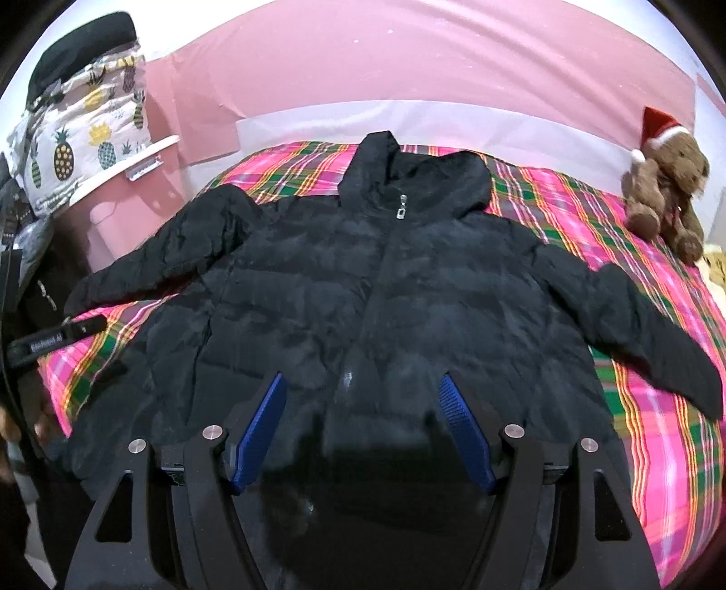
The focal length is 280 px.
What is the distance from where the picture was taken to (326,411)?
18.5 cm

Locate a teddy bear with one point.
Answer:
(667,191)

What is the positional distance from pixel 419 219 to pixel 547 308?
21.8 cm

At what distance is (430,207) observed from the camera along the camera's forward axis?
39.9 centimetres

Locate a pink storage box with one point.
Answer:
(123, 204)

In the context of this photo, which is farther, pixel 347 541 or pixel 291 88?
pixel 291 88

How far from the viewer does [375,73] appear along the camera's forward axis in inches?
24.30

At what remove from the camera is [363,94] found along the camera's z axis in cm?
67.6

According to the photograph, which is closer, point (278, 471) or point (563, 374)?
point (278, 471)

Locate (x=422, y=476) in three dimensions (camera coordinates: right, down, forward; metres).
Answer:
(0.040, 0.109, 0.150)

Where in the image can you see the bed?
(654,454)

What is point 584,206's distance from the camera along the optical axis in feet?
1.699

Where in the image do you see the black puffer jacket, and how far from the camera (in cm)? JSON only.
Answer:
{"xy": [386, 309], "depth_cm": 26.5}

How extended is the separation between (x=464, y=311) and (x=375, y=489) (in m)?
0.179

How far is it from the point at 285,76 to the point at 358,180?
0.638 metres

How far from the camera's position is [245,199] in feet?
1.212

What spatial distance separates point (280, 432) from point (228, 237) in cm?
27.6

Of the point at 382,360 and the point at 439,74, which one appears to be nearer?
the point at 382,360

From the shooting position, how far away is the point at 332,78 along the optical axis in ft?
2.147

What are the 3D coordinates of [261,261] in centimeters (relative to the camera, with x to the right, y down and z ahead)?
(-11.9, -5.2, 31.9)

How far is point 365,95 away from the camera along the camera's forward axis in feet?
2.223
